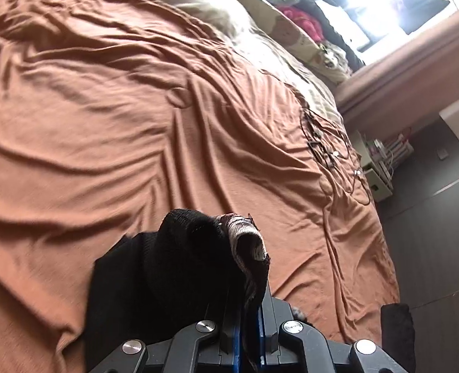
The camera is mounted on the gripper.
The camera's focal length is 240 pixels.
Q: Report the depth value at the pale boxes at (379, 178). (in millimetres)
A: 1326
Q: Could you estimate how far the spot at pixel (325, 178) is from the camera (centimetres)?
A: 55.0
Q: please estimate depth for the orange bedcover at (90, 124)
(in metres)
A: 0.276
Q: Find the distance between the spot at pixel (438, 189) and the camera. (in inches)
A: 45.0
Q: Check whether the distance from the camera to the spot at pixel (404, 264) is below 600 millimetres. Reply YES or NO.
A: NO
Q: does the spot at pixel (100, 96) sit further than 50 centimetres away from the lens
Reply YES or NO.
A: NO
